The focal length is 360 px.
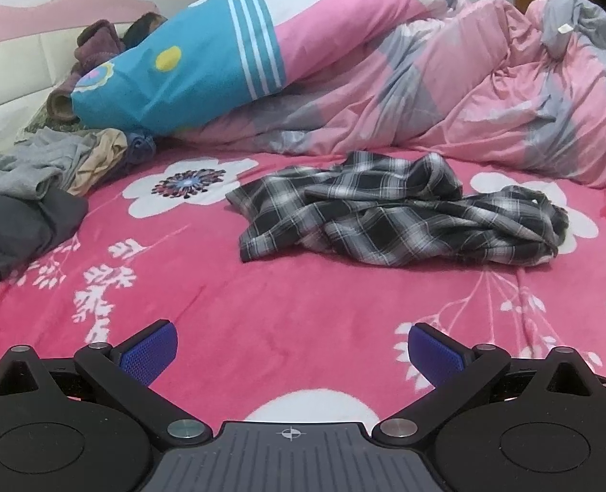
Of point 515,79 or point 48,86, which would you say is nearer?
point 515,79

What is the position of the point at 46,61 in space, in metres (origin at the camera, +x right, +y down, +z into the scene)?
(-0.796, -0.571, 0.787)

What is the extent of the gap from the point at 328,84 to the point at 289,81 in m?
0.084

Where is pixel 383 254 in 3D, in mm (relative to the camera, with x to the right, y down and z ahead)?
(84, 9, 370)

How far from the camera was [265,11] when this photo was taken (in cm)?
60.2

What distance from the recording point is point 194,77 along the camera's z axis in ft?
1.971

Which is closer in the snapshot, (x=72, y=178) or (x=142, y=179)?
(x=72, y=178)

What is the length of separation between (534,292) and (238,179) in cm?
48.5

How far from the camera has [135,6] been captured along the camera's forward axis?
1.145 meters

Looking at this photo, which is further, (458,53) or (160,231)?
(458,53)

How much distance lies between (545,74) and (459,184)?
1.635 feet

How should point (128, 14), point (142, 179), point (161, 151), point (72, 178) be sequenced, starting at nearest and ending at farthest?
point (72, 178) → point (142, 179) → point (161, 151) → point (128, 14)

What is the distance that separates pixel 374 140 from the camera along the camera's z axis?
0.648m

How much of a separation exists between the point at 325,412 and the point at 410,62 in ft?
2.083

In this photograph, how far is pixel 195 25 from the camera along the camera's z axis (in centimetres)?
60.5

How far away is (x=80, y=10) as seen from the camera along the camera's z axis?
0.881 meters

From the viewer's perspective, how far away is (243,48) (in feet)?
1.939

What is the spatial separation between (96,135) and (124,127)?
66mm

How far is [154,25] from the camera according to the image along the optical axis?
1012 millimetres

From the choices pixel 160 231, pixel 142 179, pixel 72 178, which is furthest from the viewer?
pixel 142 179

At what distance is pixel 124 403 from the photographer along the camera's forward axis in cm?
6.7

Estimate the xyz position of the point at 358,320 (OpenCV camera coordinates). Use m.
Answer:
(0.048, 0.065, 0.305)

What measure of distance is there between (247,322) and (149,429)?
0.249 metres
